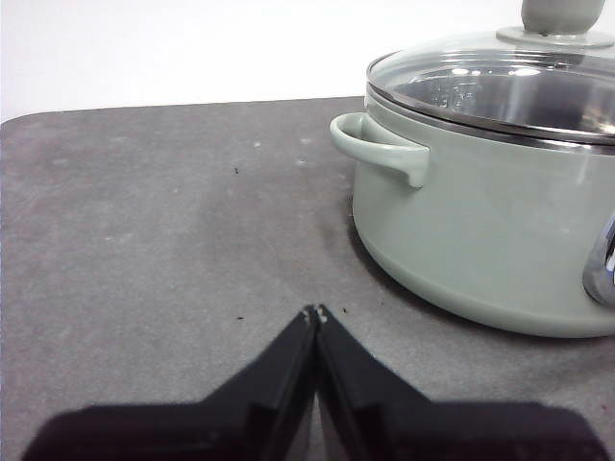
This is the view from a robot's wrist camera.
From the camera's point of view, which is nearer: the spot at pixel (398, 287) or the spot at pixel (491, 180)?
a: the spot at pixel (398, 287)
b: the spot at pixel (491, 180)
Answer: b
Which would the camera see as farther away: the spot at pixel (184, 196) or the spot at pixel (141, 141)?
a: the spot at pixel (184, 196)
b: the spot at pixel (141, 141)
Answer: b
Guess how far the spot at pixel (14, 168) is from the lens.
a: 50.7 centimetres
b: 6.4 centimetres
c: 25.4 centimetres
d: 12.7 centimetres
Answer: a
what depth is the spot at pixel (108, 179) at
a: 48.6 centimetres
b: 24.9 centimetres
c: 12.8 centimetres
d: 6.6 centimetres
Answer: a
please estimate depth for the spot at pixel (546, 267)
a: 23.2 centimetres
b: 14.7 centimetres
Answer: a
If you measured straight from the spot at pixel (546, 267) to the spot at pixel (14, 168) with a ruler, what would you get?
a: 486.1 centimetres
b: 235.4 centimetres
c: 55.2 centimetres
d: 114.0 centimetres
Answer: c
